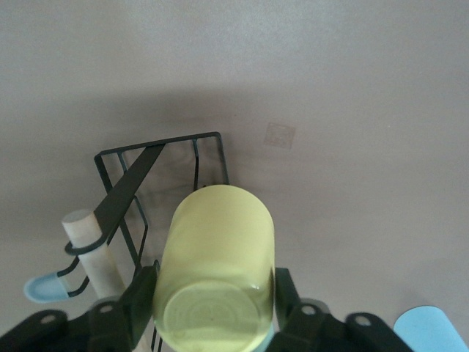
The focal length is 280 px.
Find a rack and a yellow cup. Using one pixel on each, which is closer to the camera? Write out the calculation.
Rack: at (110, 213), depth ≈ 15.9 cm
Yellow cup: at (214, 297), depth ≈ 12.8 cm
Depths: 12.8 < 15.9
Closer: yellow cup
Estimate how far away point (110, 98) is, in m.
0.275
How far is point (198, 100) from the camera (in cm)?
27.9
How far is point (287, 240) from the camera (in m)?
0.348
